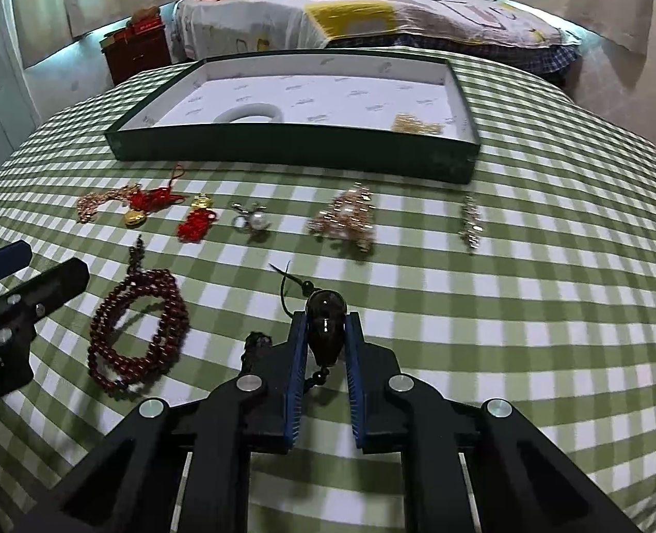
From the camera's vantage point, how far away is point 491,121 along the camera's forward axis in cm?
27.7

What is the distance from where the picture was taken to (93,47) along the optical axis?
1.459 m

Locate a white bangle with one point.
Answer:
[252, 110]

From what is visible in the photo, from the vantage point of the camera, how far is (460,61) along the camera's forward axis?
1.466ft

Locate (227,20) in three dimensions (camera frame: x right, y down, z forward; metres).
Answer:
(-0.350, -0.838, 0.813)

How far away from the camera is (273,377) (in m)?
0.086

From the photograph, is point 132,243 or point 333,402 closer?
point 333,402

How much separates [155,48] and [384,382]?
2.386 meters

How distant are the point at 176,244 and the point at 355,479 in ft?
0.551

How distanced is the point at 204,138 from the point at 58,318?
17.5 cm

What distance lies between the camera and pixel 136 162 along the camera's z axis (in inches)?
10.12

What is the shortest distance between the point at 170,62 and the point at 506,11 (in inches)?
81.24

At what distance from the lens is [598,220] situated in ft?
0.613

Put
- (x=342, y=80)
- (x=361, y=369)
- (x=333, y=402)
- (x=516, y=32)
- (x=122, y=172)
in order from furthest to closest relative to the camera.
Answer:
(x=516, y=32) > (x=342, y=80) > (x=122, y=172) > (x=333, y=402) > (x=361, y=369)

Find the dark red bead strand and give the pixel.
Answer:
(141,324)

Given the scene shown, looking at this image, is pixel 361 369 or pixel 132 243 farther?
pixel 132 243

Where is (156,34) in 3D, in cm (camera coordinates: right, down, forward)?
(-114.9, -151.1, 146.3)

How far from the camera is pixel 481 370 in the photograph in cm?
13.2

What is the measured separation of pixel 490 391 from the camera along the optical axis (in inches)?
4.93

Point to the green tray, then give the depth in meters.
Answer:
(296, 143), 0.214 meters

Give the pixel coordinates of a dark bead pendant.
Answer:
(325, 319)
